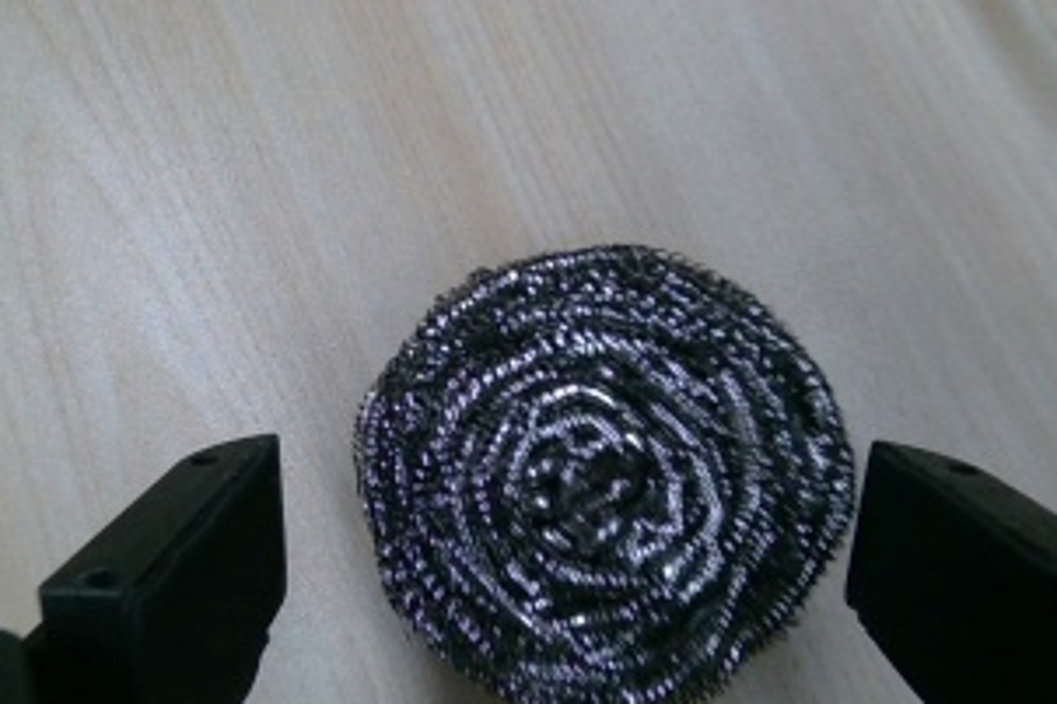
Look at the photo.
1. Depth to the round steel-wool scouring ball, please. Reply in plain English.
From where the picture was taken, the round steel-wool scouring ball is about 8.6 centimetres away.
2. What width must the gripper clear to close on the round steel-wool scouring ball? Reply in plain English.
A grasp on the round steel-wool scouring ball requires a jaw opening of about 5.6 centimetres.
